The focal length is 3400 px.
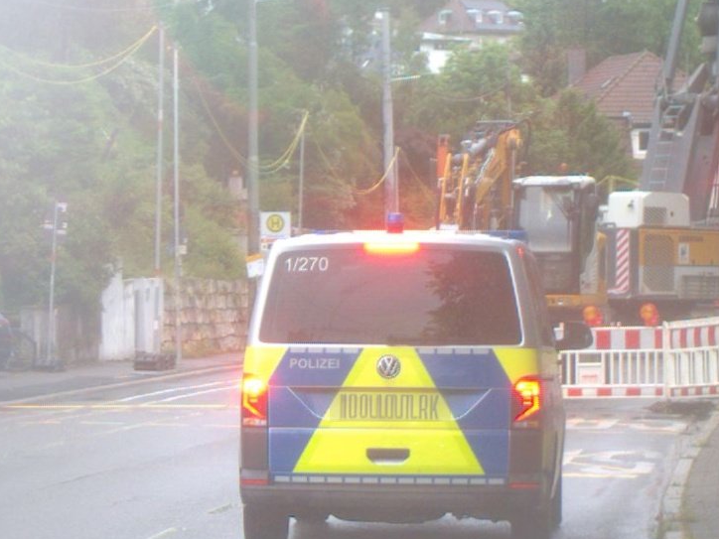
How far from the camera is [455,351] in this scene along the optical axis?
19615 millimetres

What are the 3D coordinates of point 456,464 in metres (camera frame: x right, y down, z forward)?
(0.56, 1.11, 19.61)

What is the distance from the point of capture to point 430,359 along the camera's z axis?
64.5 feet

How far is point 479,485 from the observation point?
19599 mm

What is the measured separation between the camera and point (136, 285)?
64388mm

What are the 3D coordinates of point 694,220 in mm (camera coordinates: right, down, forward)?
(6852, -992, 70406)

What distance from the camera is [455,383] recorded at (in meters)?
19.6

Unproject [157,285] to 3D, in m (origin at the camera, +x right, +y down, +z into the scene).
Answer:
(-3.95, 0.31, 66.56)

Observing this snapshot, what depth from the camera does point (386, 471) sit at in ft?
64.5

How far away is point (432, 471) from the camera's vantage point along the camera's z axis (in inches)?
773

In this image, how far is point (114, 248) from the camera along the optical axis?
62052mm

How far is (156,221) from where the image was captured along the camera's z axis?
2896 inches
